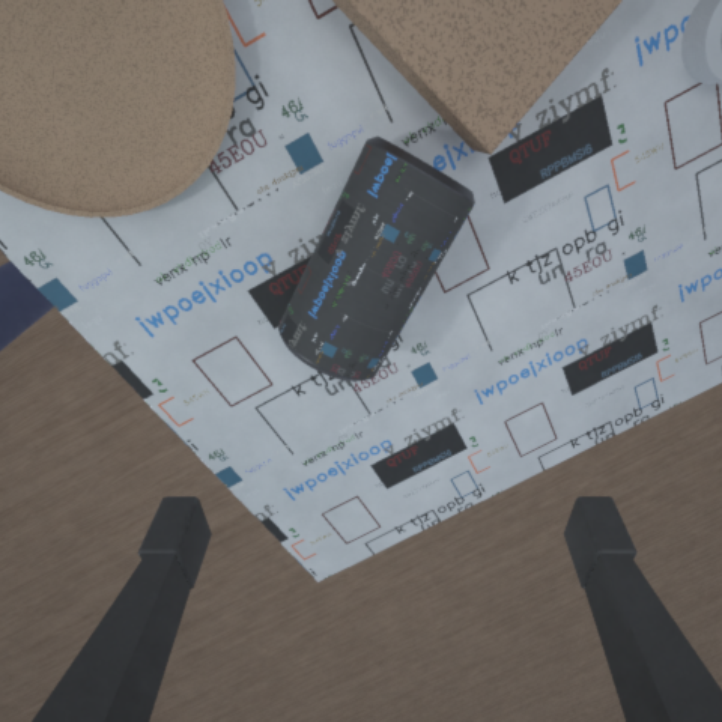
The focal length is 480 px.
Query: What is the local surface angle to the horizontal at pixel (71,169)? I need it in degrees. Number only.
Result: 1
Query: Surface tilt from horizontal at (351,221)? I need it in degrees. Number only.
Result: 52
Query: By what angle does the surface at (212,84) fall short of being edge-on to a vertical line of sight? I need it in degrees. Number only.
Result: 66
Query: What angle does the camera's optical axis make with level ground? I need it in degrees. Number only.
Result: 62
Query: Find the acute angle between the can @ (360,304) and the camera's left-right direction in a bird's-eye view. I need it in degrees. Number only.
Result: 63
